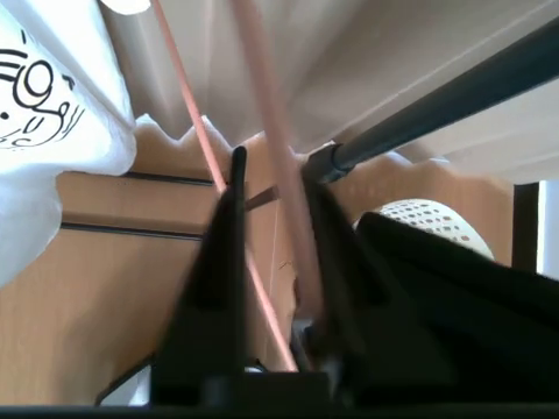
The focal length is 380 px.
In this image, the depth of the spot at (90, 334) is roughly 1.028 m.
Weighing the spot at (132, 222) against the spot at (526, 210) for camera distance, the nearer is the spot at (132, 222).
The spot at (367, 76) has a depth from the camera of 0.716 m.
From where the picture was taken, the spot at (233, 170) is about 1.189 m away.
